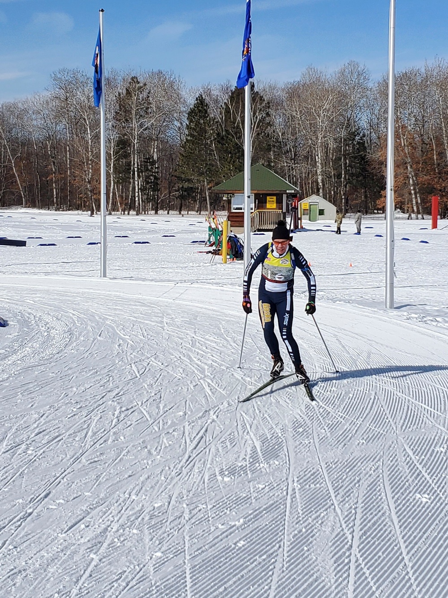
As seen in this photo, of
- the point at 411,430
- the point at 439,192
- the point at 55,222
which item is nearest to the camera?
the point at 411,430

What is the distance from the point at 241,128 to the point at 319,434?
60595mm

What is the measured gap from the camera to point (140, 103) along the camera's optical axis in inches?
2598

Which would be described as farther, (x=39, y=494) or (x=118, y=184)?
(x=118, y=184)

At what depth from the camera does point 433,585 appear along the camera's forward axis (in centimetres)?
333

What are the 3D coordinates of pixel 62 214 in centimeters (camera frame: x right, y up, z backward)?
(-1524, 797, -6088)

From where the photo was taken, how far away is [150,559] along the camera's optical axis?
3.54m

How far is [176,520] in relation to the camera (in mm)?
4008

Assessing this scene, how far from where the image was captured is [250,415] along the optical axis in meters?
6.14

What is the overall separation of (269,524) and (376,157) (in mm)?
64513

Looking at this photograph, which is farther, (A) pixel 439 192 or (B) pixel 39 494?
(A) pixel 439 192

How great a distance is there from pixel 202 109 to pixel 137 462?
64.1m

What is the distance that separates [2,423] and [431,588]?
399 centimetres

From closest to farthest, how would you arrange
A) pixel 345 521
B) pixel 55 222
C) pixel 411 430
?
pixel 345 521
pixel 411 430
pixel 55 222

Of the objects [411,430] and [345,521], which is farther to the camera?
[411,430]

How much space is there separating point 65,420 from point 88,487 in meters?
1.58

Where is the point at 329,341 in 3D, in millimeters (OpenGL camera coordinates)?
(1564, -634, -9633)

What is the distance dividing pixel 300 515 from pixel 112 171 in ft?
216

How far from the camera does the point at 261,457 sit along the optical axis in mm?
5047

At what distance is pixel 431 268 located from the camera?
66.9 ft

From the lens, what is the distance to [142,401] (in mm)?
6582

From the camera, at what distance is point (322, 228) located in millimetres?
48031

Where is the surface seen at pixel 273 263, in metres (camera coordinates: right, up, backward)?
(0.53, 0.38, -6.93)
